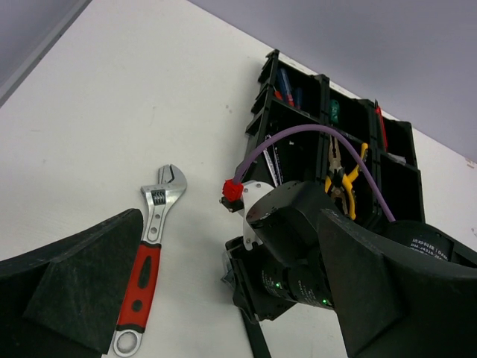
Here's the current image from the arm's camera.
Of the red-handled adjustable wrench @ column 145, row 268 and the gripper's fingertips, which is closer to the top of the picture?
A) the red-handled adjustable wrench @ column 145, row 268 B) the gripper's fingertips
B) the gripper's fingertips
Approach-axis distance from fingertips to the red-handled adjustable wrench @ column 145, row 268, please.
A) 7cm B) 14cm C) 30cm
A) 7cm
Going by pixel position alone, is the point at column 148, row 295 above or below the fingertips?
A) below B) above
A) below
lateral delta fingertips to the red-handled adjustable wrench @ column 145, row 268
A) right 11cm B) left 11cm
B) left 11cm
